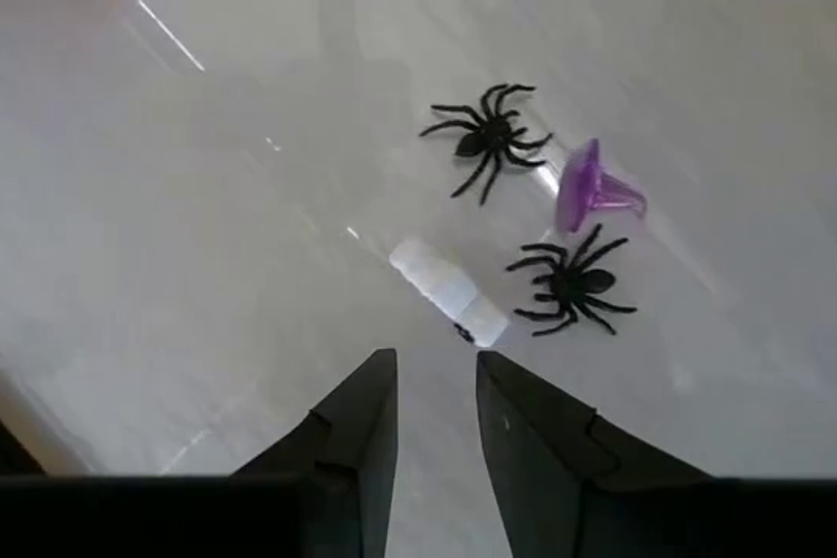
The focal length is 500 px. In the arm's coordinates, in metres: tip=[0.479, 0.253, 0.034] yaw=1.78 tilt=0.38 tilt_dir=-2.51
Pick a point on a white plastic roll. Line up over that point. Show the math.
White plastic roll: pixel (447, 290)
Spot straight below the gripper: (448, 353)
Gap right in the picture ≈ 0.000 m
Gap up in the picture ≈ 0.017 m
Picture right, in the arm's axes = (cos(yaw), sin(yaw)) = (cos(1.78), sin(1.78)) = (-0.208, 0.978)
Picture up, in the arm's axes = (-sin(yaw), cos(yaw)) = (-0.978, -0.208)
Move = gap right × picture right + gap up × picture up = 0.000 × (-0.208, 0.978) + 0.017 × (-0.978, -0.208) = (-0.017, -0.004) m
Target = tip + move = (0.479, 0.253) + (-0.017, -0.004) = (0.462, 0.249) m
Length of the move = √((-0.017)² + (-0.004)²) = 0.017 m
Lined up before moving (within 0.02 m)? 0.017 < 0.02, so yes
